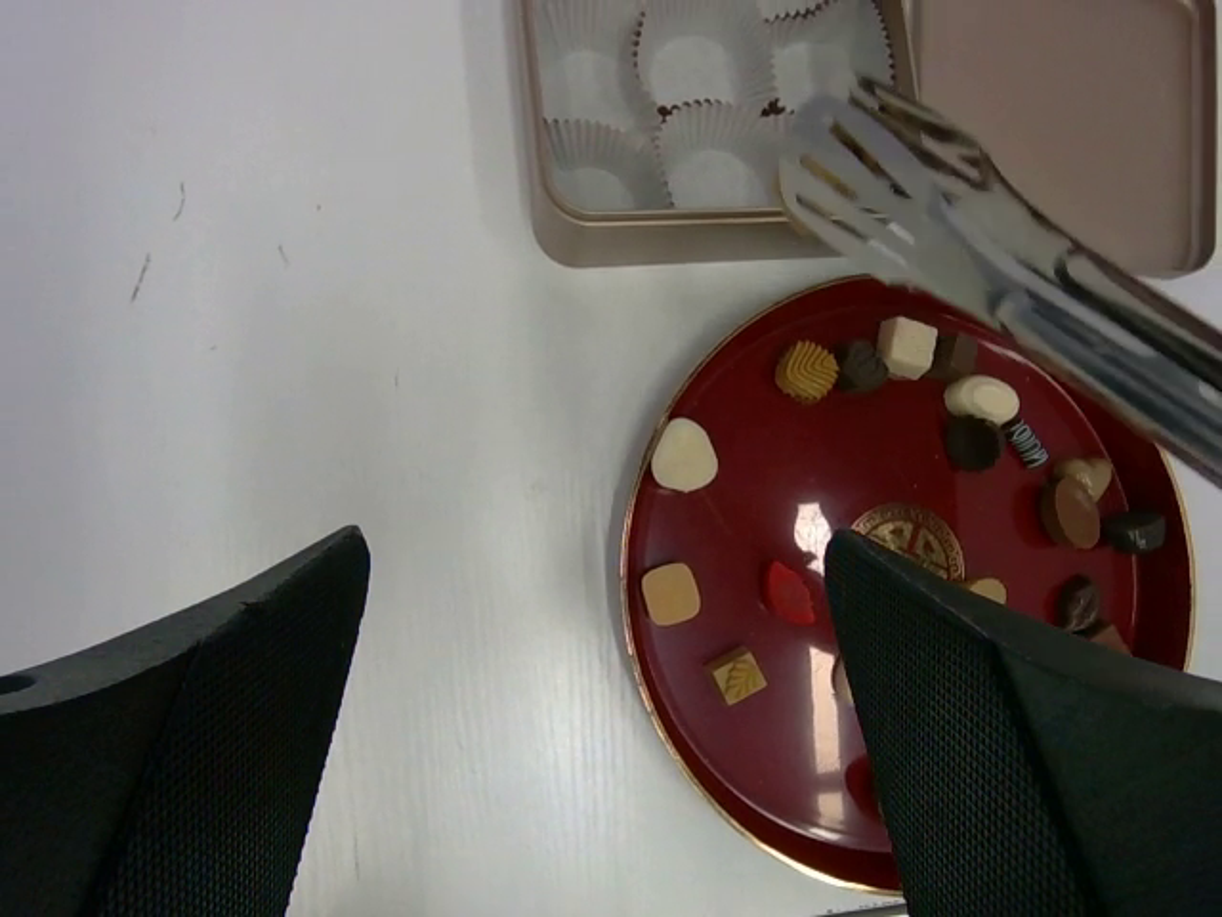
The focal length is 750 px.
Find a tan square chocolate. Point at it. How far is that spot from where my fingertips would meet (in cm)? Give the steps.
Where the fingertips would meet: at (595, 555), depth ≈ 14.9 cm
Tan square chocolate: at (736, 669), depth ≈ 35.1 cm
Ahead = object depth - fingertip depth = 35.1 - 14.9 = 20.2 cm
Right of the fingertips ≈ 6.1 cm
Down from the fingertips ≈ 7.8 cm
Distance = sqrt(ahead^2 + right^2 + down^2) = sqrt(20.2^2 + 6.1^2 + 7.8^2) = 22.5 cm
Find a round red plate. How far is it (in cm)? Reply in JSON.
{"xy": [774, 759], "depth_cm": 36.4}
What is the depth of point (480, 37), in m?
0.382
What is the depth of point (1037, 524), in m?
0.397
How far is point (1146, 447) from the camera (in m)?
0.391
